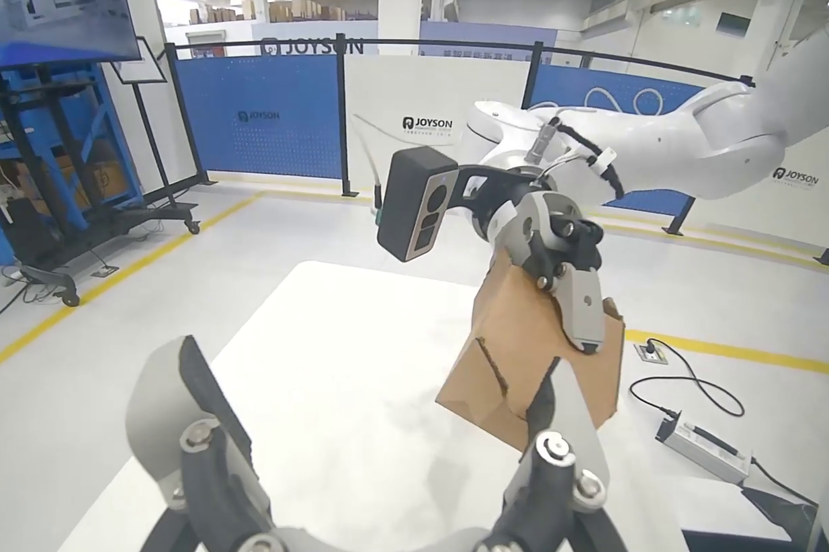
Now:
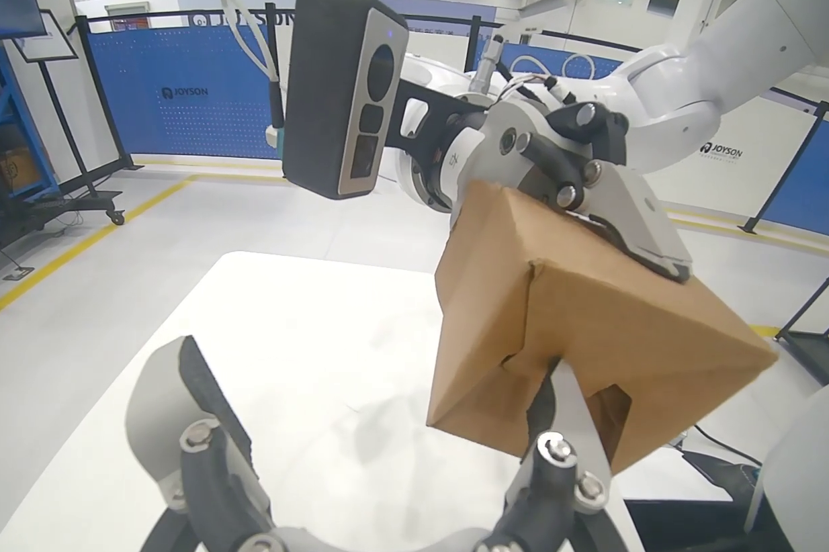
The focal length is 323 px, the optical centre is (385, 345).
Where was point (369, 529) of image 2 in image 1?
[428, 512]
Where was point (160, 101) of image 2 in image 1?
[236, 124]
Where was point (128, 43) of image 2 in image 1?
[210, 69]
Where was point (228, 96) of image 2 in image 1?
[297, 120]
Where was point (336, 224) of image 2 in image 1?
hidden
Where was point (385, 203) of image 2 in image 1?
hidden
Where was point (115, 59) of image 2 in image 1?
[199, 84]
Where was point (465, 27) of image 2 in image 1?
[526, 53]
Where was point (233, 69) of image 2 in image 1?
[303, 95]
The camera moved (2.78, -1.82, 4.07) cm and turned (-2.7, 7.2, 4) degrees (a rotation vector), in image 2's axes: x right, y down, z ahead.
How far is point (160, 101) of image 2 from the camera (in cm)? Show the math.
In image 1: (236, 124)
Lens distortion: too large to triangulate
Estimated depth: about 247.8 cm
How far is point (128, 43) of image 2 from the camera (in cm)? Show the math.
In image 1: (210, 69)
Lens distortion: too large to triangulate
Estimated depth: about 218.5 cm
